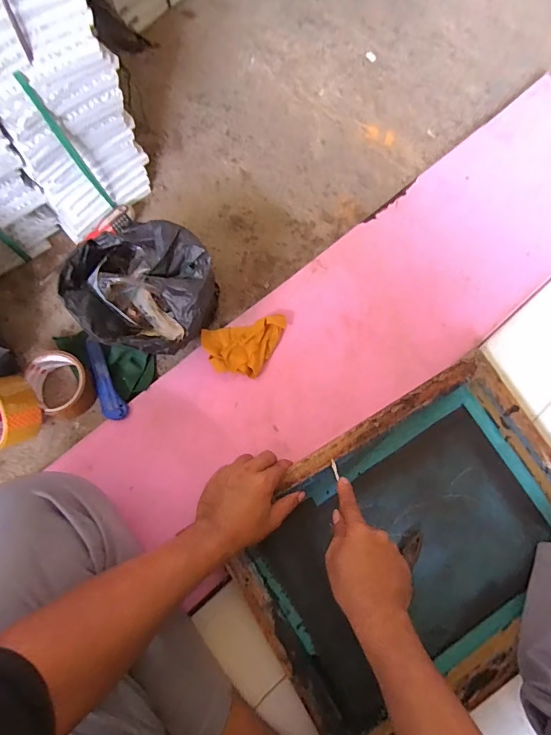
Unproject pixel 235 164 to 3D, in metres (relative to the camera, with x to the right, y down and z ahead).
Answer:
(-0.069, -0.344, 0.716)

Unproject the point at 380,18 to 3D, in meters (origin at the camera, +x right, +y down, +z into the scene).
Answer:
(0.195, -0.648, 0.796)

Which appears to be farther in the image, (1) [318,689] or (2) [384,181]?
(2) [384,181]

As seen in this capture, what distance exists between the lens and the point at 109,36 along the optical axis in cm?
72.3

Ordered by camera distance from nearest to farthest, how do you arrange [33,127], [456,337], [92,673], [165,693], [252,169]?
[92,673] → [165,693] → [33,127] → [456,337] → [252,169]

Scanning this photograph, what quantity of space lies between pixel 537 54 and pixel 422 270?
51.1cm

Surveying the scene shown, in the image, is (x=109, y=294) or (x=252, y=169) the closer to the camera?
(x=109, y=294)

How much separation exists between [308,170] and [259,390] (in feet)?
1.30

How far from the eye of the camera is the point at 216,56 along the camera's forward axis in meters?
0.76

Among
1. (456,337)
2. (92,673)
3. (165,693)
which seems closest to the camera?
(92,673)

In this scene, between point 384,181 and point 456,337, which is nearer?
point 456,337

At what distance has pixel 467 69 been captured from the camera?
78.2cm

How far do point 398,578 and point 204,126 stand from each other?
2.439ft

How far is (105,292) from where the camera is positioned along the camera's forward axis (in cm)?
51.5

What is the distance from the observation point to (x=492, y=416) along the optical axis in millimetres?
594

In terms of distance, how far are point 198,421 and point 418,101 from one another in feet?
2.27

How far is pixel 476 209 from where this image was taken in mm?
700

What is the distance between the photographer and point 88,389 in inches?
23.50

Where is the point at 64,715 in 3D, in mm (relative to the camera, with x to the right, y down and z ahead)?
(-151, 249, 287)

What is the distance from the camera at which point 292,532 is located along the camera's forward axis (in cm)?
58.8

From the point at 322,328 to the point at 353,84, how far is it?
1.563 feet

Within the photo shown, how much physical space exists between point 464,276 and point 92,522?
62.6 centimetres

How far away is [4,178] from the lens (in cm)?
53.7
